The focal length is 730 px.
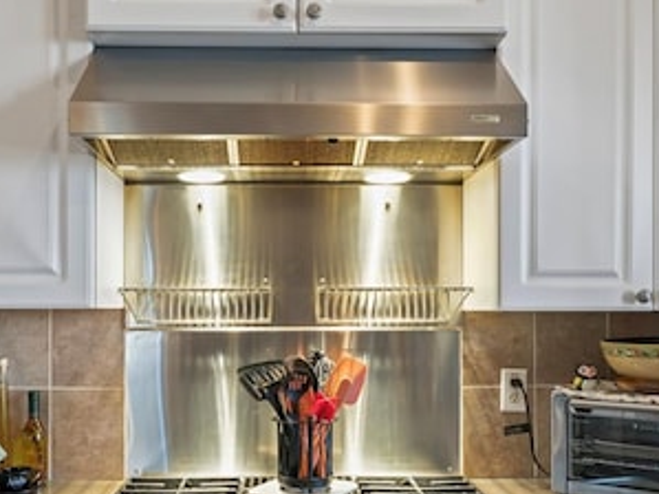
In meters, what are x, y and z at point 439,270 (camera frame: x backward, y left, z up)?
(-1.98, -0.29, -0.07)

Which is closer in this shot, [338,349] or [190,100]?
[190,100]

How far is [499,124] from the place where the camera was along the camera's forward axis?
4.67ft

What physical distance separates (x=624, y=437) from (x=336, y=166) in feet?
2.96

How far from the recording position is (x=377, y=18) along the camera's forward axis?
159cm

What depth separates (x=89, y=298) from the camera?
1578mm

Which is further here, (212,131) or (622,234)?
(622,234)

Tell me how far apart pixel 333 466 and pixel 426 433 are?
10.3 inches

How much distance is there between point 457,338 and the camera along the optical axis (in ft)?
6.38

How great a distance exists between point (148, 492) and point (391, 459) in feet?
2.09

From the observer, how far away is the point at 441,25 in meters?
1.59

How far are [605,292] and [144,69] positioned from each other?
111cm

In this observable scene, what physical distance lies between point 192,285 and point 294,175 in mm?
392

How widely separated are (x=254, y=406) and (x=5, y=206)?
0.79m

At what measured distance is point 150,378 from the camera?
1890 millimetres

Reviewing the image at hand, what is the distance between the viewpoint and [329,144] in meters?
1.61

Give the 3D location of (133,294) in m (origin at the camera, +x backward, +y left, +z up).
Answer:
(-1.89, 0.51, -0.13)

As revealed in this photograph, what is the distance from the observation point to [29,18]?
1595 mm

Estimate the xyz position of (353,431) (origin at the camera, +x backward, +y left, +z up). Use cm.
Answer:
(-193, -6, -49)

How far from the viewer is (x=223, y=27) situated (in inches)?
61.9

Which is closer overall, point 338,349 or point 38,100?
point 38,100
